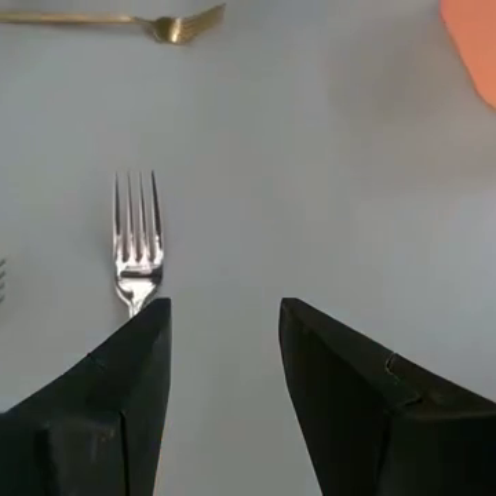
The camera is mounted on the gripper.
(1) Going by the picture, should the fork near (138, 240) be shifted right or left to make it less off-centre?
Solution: right
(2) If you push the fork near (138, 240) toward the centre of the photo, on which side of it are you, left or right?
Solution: left
